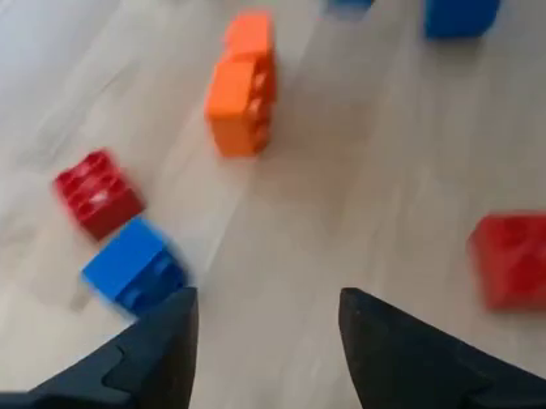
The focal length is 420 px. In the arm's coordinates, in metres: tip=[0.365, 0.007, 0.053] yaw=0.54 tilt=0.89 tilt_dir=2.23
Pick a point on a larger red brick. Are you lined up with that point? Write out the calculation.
Larger red brick: at (534, 261)
Where the gripper would land if lowered vertically: (279, 368)
Error right in the image ≈ 0.088 m
Error up in the image ≈ 0.026 m
Image right, in the arm's axes = (cos(yaw), sin(yaw)) = (cos(0.54), sin(0.54)) = (0.858, 0.514)
Image up, in the arm's axes = (-sin(yaw), cos(yaw)) = (-0.514, 0.858)
Move = error right × image right + error up × image up = 0.088 × (0.858, 0.514) + 0.026 × (-0.514, 0.858) = (0.062, 0.068) m
Goal = tip + move = (0.365, 0.007) + (0.062, 0.068) = (0.427, 0.075) m
Distance to move = √(0.062² + 0.068²) = 0.092 m
Lined up (within 0.02 m)? 0.092 ≥ 0.02, so no
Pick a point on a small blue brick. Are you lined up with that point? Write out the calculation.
Small blue brick: at (133, 265)
Where the gripper would land if lowered vertically: (279, 368)
Error right in the image ≈ -0.050 m
Error up in the image ≈ 0.033 m
Image right, in the arm's axes = (cos(yaw), sin(yaw)) = (cos(0.54), sin(0.54)) = (0.858, 0.514)
Image up, in the arm's axes = (-sin(yaw), cos(yaw)) = (-0.514, 0.858)
Move = error right × image right + error up × image up = -0.050 × (0.858, 0.514) + 0.033 × (-0.514, 0.858) = (-0.060, 0.003) m
Goal = tip + move = (0.365, 0.007) + (-0.060, 0.003) = (0.305, 0.010) m
Distance to move = √((-0.060)² + 0.003²) = 0.060 m
Lined up (within 0.02 m)? 0.060 ≥ 0.02, so no
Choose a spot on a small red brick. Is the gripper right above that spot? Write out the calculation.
Small red brick: at (97, 194)
Where the gripper would land if lowered vertically: (279, 368)
Error right in the image ≈ -0.078 m
Error up in the image ≈ 0.077 m
Image right, in the arm's axes = (cos(yaw), sin(yaw)) = (cos(0.54), sin(0.54)) = (0.858, 0.514)
Image up, in the arm's axes = (-sin(yaw), cos(yaw)) = (-0.514, 0.858)
Move = error right × image right + error up × image up = -0.078 × (0.858, 0.514) + 0.077 × (-0.514, 0.858) = (-0.107, 0.026) m
Goal = tip + move = (0.365, 0.007) + (-0.107, 0.026) = (0.258, 0.033) m
Distance to move = √((-0.107)² + 0.026²) = 0.110 m
Lined up (within 0.02 m)? 0.110 ≥ 0.02, so no
